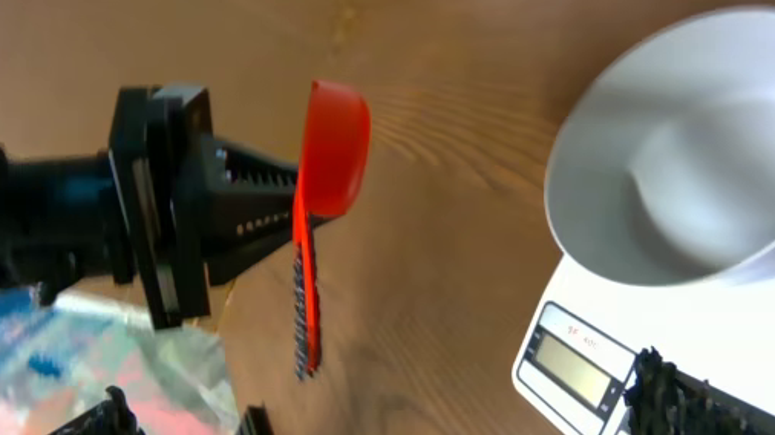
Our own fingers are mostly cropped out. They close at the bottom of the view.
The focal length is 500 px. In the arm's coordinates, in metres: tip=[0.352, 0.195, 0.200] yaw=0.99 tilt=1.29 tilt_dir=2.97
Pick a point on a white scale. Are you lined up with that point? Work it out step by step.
White scale: pixel (765, 336)
Going straight down, the gripper lands: below the picture
Offset right in the picture ≈ 0.023 m
Offset up in the picture ≈ 0.064 m
Picture right, in the arm's axes = (cos(yaw), sin(yaw)) = (cos(0.99), sin(0.99)) = (0.549, 0.836)
Picture up, in the arm's axes = (-sin(yaw), cos(yaw)) = (-0.836, 0.549)
Move = offset right · picture right + offset up · picture up = 0.023 · (0.549, 0.836) + 0.064 · (-0.836, 0.549) = (-0.041, 0.054) m
Target = tip + move = (0.352, 0.195) + (-0.041, 0.054) = (0.311, 0.249) m
Length of the move = √((-0.041)² + 0.054²) = 0.068 m
Lined up (within 0.02 m)? 0.068 ≥ 0.02, so no
